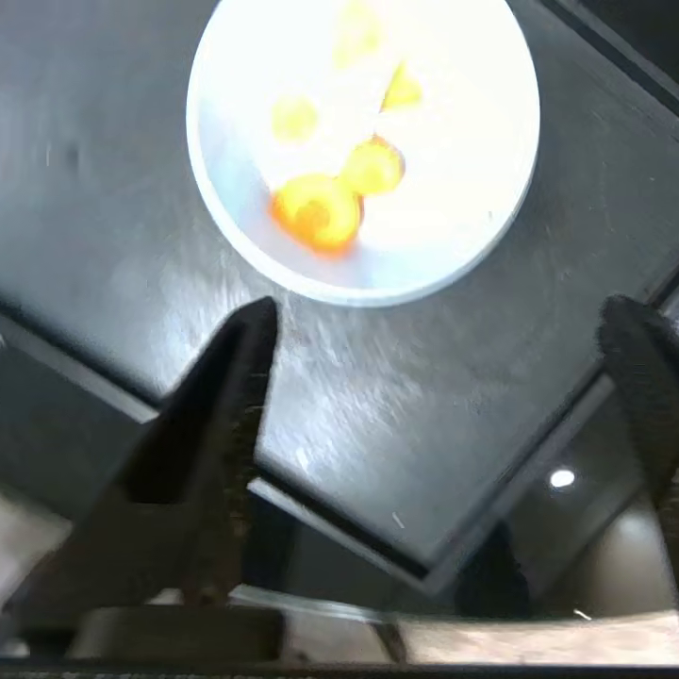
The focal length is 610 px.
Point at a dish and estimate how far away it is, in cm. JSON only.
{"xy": [449, 218], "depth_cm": 24.0}
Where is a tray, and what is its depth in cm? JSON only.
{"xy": [25, 189], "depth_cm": 26.1}
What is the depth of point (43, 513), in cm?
30.0
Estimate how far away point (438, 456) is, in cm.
29.0
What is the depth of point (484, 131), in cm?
23.2
